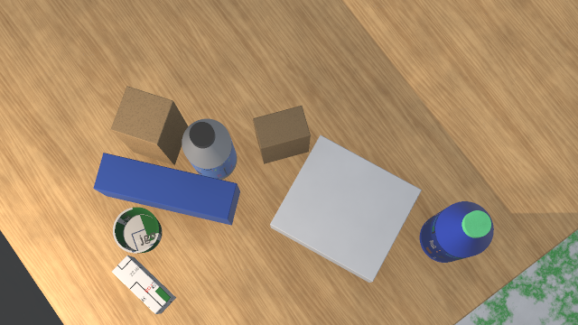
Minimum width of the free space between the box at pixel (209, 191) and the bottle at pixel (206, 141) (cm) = 0.5 centimetres
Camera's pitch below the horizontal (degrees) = 80°
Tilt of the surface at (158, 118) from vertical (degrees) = 90°
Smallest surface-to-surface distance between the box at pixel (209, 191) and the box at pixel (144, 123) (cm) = 1.4 centimetres
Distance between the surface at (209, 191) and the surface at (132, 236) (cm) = 14.2 centimetres
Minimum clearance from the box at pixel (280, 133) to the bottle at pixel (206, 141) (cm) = 3.3 centimetres
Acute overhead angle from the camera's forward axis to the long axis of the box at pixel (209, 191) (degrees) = 76°
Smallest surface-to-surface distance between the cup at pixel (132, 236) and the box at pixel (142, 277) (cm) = 0.4 centimetres
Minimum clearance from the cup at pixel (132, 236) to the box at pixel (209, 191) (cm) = 0.8 centimetres
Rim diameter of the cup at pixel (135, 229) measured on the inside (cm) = 5.5 centimetres
